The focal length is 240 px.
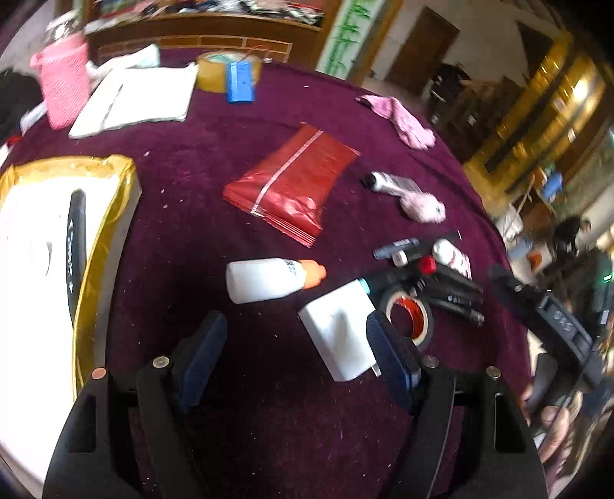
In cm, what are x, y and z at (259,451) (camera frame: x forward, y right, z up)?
(11.0, -2.3, -12.7)

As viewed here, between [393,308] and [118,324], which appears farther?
[393,308]

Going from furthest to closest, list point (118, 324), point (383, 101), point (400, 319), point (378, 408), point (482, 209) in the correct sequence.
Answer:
point (383, 101) > point (482, 209) > point (400, 319) > point (378, 408) > point (118, 324)

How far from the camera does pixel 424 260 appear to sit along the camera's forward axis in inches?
6.89

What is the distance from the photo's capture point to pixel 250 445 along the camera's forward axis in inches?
4.35

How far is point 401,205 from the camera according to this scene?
0.251 metres

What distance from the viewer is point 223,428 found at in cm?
11.2

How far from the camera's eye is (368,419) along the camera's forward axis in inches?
5.39

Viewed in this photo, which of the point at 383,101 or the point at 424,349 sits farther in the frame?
the point at 383,101

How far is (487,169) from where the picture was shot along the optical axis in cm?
146.2

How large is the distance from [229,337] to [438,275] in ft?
0.583

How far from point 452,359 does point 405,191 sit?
0.670 ft

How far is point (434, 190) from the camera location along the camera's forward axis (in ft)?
1.047

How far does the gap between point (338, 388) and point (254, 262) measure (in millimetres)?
106

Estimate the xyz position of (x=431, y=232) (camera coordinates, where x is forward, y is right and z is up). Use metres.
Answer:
(0.261, 0.171, 0.025)

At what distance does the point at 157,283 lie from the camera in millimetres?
146

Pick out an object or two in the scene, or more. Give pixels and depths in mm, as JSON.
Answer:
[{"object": "gold-rimmed white box", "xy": [111, 192], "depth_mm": 125}, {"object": "white rectangular charger block", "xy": [339, 330], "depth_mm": 141}, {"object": "plum velvet-covered table", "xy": [215, 161], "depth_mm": 216}, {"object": "red core", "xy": [409, 316], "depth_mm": 190}, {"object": "orange cap", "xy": [312, 274], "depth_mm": 166}]

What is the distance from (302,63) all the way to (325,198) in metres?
1.028
